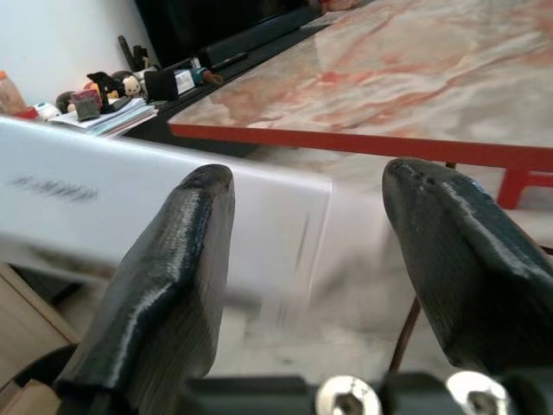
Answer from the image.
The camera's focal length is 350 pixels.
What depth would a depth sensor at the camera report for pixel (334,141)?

The camera is 28.3 cm from pixel (334,141).

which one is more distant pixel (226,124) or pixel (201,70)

Pixel (201,70) is farther.

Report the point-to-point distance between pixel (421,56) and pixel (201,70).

About 95.9 cm.

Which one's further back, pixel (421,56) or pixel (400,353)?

It's pixel (400,353).

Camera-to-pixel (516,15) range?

It's about 43.1 cm away.

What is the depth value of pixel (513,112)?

Looks like 24.7 cm.

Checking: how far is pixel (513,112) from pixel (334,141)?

12.7 cm or so.

